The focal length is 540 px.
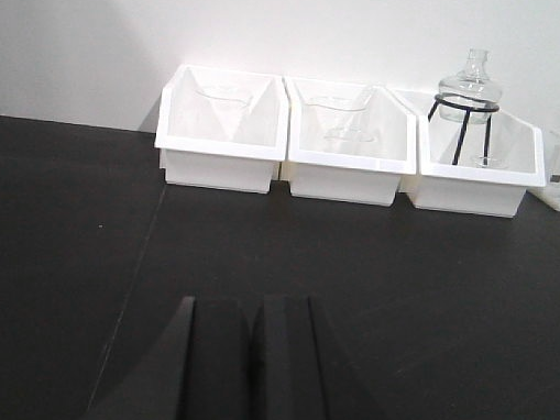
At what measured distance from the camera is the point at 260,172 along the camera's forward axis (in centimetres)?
65.9

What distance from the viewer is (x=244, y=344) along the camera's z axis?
9.9 centimetres

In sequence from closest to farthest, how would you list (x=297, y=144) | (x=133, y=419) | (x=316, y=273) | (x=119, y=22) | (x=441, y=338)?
(x=133, y=419), (x=441, y=338), (x=316, y=273), (x=297, y=144), (x=119, y=22)

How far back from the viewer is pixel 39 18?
2.505 ft

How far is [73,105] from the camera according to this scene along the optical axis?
823 mm

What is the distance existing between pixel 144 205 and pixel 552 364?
16.21 inches

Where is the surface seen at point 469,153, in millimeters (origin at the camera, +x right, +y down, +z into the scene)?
(247, -75, 731)

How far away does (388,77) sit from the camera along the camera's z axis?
0.843 metres

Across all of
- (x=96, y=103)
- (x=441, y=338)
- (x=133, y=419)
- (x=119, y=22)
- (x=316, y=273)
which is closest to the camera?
(x=133, y=419)

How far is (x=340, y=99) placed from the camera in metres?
0.823

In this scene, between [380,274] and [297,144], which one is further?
[297,144]

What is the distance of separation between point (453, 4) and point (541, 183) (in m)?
0.299

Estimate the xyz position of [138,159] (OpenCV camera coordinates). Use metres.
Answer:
(-0.191, -0.067, 0.723)

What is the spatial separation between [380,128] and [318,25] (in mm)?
184

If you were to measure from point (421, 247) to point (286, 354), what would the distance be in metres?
0.524

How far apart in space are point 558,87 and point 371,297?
579mm

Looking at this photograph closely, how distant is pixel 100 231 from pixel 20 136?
1.020ft

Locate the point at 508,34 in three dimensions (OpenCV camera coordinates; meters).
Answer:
(0.337, -0.260, 0.826)

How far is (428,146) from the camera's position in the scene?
0.671 m

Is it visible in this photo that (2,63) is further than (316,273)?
Yes

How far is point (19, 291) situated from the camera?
42.1cm

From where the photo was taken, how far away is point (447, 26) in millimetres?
814
